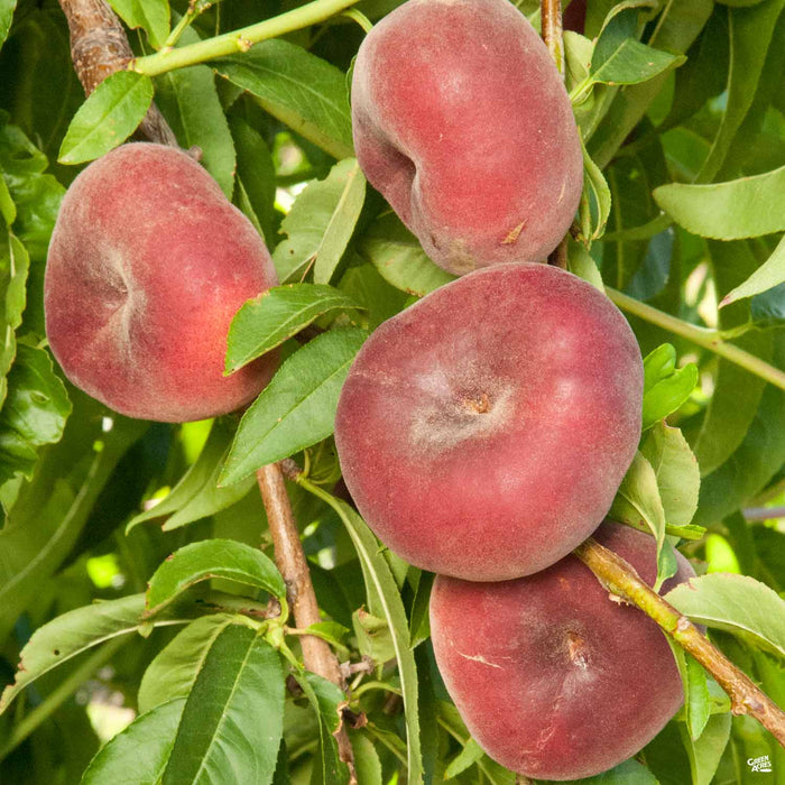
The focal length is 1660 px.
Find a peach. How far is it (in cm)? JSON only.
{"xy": [492, 422], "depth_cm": 34.4}
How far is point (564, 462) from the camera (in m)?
0.336
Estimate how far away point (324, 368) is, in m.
0.378
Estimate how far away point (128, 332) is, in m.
0.386
